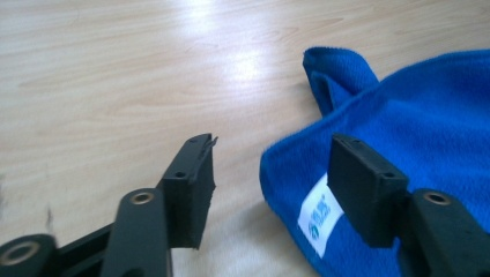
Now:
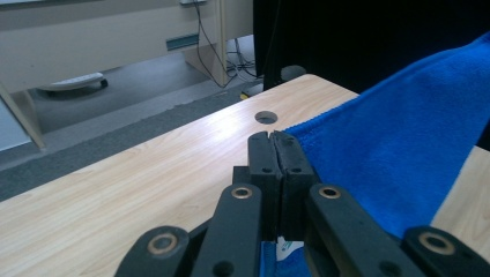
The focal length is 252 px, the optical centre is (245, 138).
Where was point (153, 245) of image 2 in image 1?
on the gripper
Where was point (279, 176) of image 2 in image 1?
on the gripper
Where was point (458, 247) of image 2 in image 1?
on the gripper
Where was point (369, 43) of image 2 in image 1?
out of view
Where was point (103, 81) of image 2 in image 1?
out of view
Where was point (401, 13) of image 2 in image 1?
out of view
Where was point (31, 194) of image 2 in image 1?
out of view
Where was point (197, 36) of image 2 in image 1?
out of view
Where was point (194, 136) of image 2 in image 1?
out of view
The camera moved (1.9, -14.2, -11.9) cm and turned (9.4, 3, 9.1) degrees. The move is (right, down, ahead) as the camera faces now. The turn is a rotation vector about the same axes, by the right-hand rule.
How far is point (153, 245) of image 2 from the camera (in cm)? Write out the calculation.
Same point in image 1: it moves with the camera, so can't triangulate
Depth ≈ 5.6 cm
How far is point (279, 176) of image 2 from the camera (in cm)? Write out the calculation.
Same point in image 1: it moves with the camera, so can't triangulate
Depth ≈ 8.2 cm
